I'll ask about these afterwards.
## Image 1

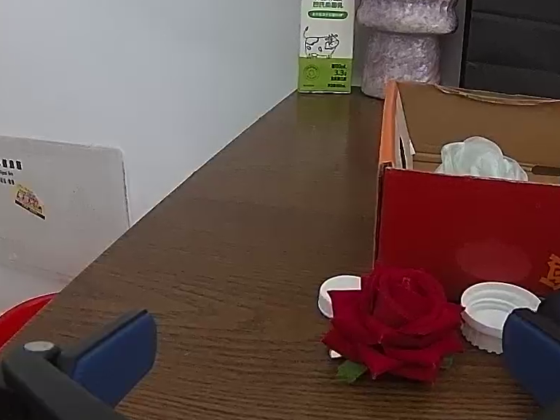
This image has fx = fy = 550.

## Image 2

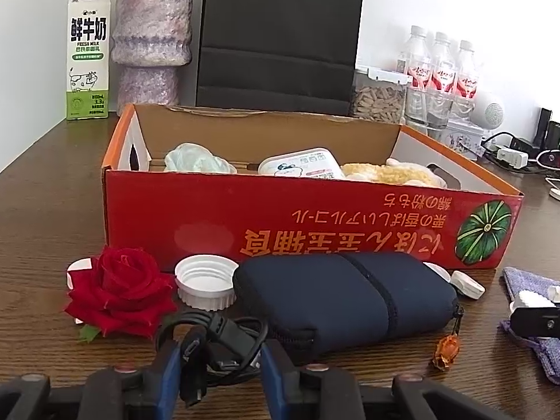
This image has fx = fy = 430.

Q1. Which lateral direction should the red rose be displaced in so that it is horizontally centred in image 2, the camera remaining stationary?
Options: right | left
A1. right

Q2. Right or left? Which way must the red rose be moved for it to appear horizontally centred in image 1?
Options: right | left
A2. left

